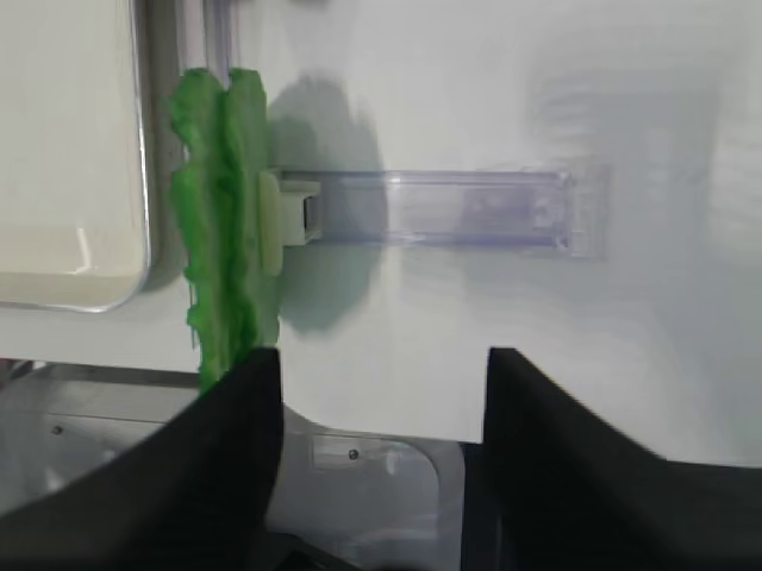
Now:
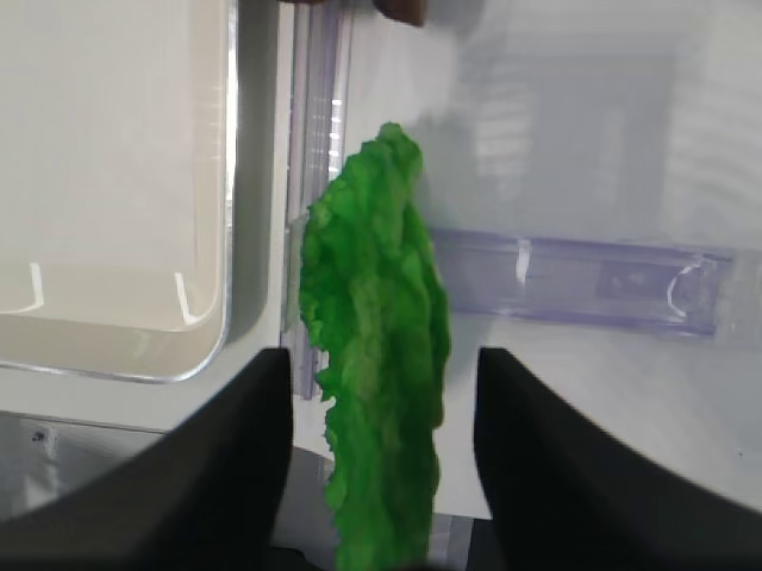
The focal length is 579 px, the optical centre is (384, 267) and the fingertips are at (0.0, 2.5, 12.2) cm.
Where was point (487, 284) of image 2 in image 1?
[371, 218]
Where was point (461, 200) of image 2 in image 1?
[341, 145]
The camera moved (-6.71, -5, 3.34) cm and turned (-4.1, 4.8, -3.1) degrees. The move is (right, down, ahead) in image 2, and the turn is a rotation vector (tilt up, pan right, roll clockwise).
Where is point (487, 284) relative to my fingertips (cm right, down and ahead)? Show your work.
In image 1: (371, 218)
Lens distortion: small
Corrected for the turn = (371, 218) rotated by (4.1, -4.8, 3.1) degrees = (326, 174)
Shift in x = 326 − 487 = -161 px
Pixels from centre = 326 − 384 = -58 px
Depth = (focal length × move right − pixels from centre × move ahead) ÷ shift = (579 × (-6.71) − (-58) × 3.34) ÷ (-161) = (-3885.09 − (-193.72)) ÷ (-161) = -3691.37 ÷ (-161) = 22.9 cm
Right of the camera = (x − centre x) × depth ÷ focal length = (487 − 384) × 22.9 ÷ 579 = 4.1 cm
Down from the camera = (y − centre y) × depth ÷ focal length = (284 − 267) × 22.9 ÷ 579 = 0.7 cm
From the fingertips = (right, down, depth) − fingertips = (4.1, 0.7, 22.9) − (0.0, 2.5, 12.2) = (4.1, -1.8, 10.7) cm
Between the fingers? no
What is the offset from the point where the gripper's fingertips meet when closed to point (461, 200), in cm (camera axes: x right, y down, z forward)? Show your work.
In image 1: (341, 145)
Lens distortion: small
Corrected for the turn = (341, 145) rotated by (4.1, -4.8, 3.1) degrees = (299, 96)
Shift in x = 299 − 461 = -162 px
Pixels from centre = 299 − 384 = -85 px
Depth = (focal length × move right − pixels from centre × move ahead) ÷ shift = (579 × (-6.71) − (-85) × 3.34) ÷ (-162) = (-3885.09 − (-283.9)) ÷ (-162) = -3601.19 ÷ (-162) = 22.2 cm
Right of the camera = (x − centre x) × depth ÷ focal length = (461 − 384) × 22.2 ÷ 579 = 3.0 cm
Down from the camera = (y − centre y) × depth ÷ focal length = (200 − 267) × 22.2 ÷ 579 = -2.6 cm
From the fingertips = (right, down, depth) − fingertips = (3.0, -2.6, 22.2) − (0.0, 2.5, 12.2) = (3.0, -5.1, 10.0) cm
Between the fingers? no
